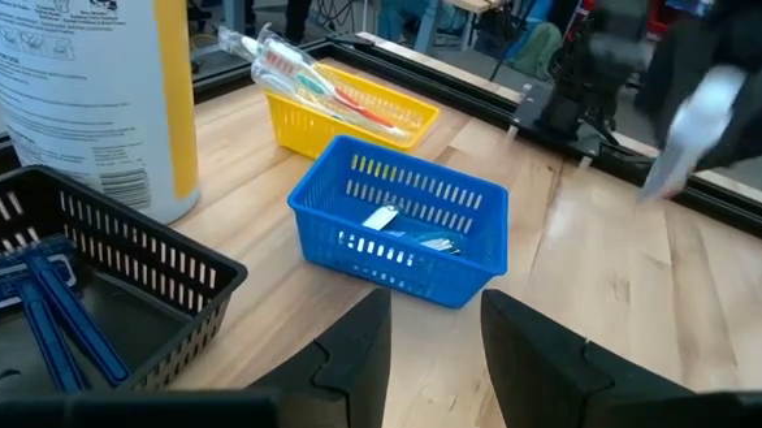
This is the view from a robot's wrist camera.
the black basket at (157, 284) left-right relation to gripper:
Left.
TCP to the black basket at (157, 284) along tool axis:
132 mm.
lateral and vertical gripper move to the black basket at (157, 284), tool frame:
157 mm to the left, 58 mm down.
